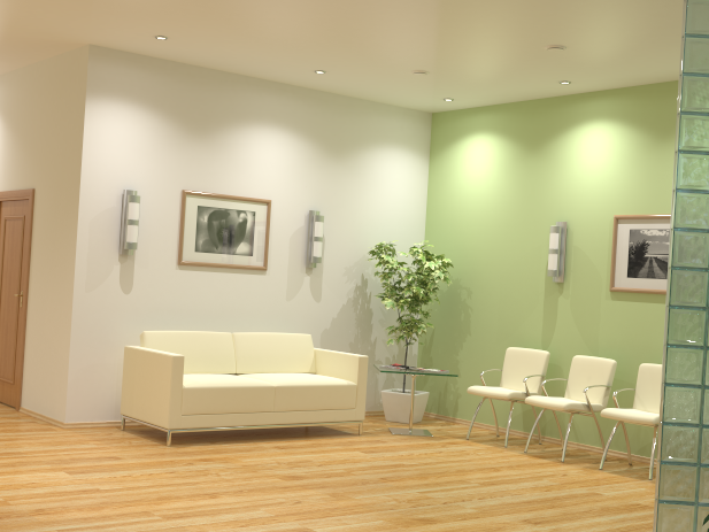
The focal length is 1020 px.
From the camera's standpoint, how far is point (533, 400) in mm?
9037

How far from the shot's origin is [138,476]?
696 centimetres

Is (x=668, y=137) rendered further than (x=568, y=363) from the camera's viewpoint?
No

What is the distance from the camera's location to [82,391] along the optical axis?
8838 mm

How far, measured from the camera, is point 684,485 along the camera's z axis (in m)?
5.28

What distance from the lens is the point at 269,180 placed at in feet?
32.9

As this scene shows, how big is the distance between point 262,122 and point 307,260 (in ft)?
4.78

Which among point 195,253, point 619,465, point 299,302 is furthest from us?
point 299,302

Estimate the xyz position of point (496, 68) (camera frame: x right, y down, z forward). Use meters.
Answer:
(1.23, -1.72, 8.90)

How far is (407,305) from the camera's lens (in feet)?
34.7

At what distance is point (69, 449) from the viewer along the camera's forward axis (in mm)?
7768

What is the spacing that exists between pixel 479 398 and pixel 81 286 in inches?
167

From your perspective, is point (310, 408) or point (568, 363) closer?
point (310, 408)

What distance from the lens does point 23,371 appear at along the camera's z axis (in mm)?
9550

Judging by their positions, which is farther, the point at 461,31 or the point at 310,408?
the point at 310,408

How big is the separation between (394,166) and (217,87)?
233 centimetres

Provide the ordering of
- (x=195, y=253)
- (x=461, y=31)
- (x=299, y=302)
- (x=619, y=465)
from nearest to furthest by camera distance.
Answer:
(x=461, y=31)
(x=619, y=465)
(x=195, y=253)
(x=299, y=302)

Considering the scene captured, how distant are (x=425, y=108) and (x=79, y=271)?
4.30 m

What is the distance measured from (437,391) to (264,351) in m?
2.36

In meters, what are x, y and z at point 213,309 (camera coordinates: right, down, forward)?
(-1.35, 0.42, 9.66)

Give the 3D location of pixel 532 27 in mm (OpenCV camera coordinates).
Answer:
(1290, -1733, 7447)

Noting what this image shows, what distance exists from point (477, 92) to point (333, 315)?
269 cm

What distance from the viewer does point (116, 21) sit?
793 cm
